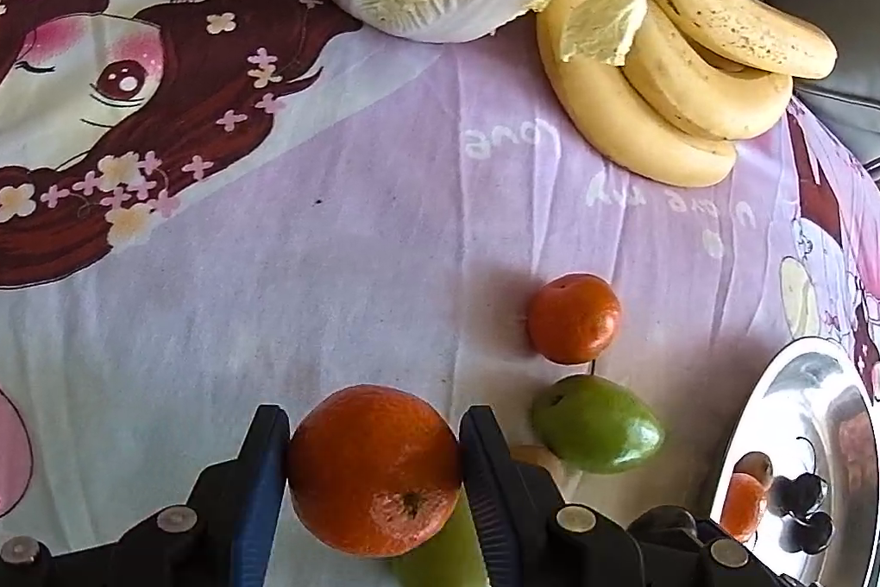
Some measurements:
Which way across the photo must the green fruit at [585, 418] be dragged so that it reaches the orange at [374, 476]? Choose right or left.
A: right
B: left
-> B: left
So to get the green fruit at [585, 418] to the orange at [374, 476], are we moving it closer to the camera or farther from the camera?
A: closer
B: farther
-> A: closer
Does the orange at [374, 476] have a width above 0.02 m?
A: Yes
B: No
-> A: Yes
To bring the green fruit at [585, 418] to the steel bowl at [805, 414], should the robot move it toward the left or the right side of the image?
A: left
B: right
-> B: right
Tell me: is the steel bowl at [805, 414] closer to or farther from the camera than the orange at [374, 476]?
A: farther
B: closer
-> A: farther
